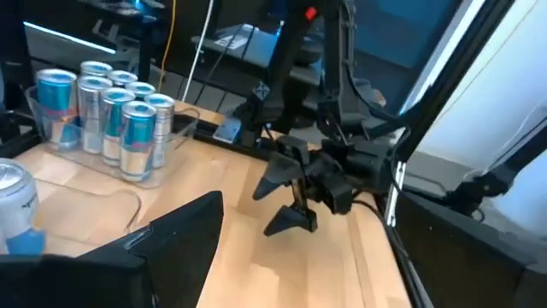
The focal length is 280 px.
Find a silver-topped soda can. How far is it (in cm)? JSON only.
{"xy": [91, 84], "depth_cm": 47.9}
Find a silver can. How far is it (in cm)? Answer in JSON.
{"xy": [122, 77], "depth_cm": 53.2}
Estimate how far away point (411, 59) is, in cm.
312.4
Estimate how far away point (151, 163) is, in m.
0.520
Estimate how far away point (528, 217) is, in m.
2.431
